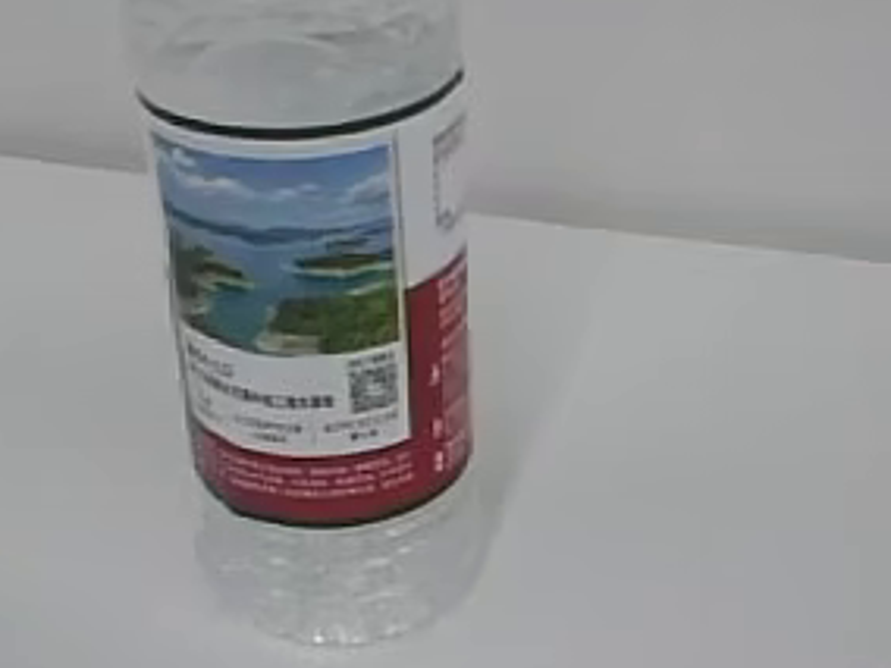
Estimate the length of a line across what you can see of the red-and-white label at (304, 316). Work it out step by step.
Real size ≈ 5.8 cm
Edges: (178, 328), (465, 301)
Size in the image = √((465 − 178)² + (328 − 301)²) = 288 px
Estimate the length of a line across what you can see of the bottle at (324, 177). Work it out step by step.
Real size ≈ 5.8 cm
Edges: (160, 193), (463, 165)
Size in the image = √((463 − 160)² + (193 − 165)²) = 304 px
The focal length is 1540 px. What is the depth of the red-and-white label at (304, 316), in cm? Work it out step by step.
Depth = focal length × real size / size in the image = 1540 × 5.8 / 288 = 31.0 cm
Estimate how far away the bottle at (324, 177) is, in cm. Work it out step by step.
Depth = focal length × real size / size in the image = 1540 × 5.8 / 304 = 29.4 cm
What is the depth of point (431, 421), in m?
0.317
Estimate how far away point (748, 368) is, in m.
0.435
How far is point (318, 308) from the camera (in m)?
0.292
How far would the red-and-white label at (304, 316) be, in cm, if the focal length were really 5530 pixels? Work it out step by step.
Depth = focal length × real size / size in the image = 5530 × 5.8 / 288 = 111.4 cm
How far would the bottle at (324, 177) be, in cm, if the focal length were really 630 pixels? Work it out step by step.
Depth = focal length × real size / size in the image = 630 × 5.8 / 304 = 12.0 cm
